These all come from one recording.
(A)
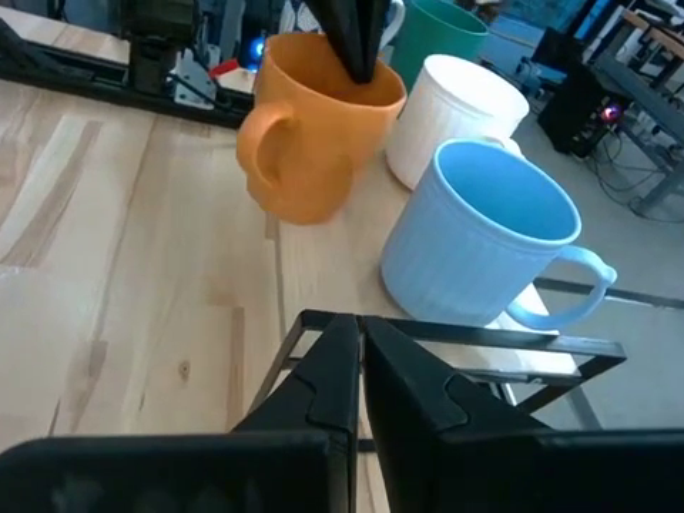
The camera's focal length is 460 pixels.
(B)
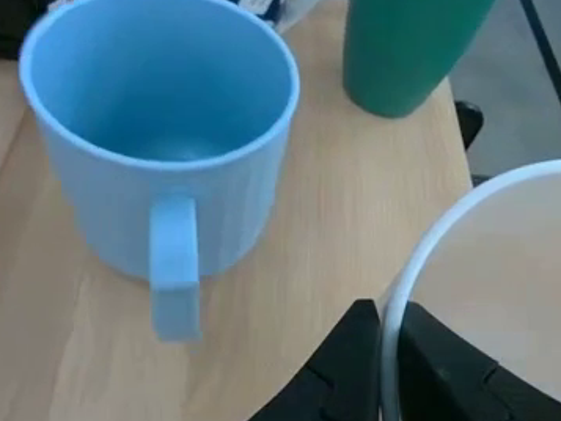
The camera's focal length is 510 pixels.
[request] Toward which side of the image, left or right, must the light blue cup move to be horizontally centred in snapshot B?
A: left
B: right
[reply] B: right
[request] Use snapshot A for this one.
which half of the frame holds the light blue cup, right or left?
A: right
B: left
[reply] A: right
